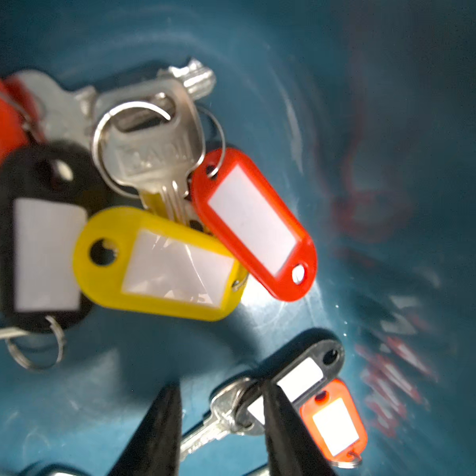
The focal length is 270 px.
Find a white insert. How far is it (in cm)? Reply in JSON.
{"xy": [237, 202], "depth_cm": 7.1}
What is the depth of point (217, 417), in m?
0.099
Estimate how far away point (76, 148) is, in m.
0.063
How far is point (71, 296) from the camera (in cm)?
7.1
